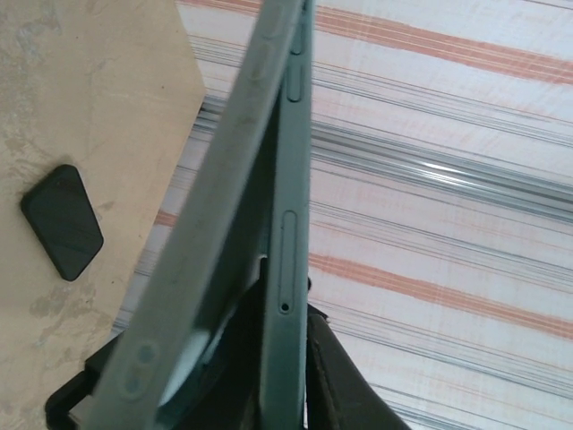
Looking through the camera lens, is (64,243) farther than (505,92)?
No

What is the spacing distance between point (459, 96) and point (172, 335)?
0.603 meters

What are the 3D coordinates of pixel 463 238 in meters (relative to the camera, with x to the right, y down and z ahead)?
(0.373, 0.054, 0.717)

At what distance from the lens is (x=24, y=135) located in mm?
330

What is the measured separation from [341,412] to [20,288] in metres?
0.437

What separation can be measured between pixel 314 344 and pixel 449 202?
747 millimetres

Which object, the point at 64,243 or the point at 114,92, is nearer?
the point at 64,243

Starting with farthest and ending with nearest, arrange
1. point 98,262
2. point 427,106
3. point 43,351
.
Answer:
1. point 427,106
2. point 98,262
3. point 43,351

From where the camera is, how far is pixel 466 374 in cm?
64.6

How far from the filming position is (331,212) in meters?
0.733

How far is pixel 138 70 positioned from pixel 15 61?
0.631ft

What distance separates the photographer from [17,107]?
315mm

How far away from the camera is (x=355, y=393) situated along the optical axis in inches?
2.47

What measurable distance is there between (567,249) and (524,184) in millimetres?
159

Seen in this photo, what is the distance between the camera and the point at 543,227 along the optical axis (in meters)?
0.722

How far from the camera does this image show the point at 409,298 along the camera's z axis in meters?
0.684

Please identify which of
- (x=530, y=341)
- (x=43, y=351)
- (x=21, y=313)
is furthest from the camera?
(x=530, y=341)

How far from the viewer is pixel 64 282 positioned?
0.445 metres

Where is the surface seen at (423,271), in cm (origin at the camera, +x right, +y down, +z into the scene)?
(28.3, 11.9, 69.9)

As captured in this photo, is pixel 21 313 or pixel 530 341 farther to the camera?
pixel 530 341

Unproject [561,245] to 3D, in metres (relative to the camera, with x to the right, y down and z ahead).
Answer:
(0.575, 0.066, 0.712)

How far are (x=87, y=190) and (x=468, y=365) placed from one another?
27.91 inches

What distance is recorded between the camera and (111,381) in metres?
0.062
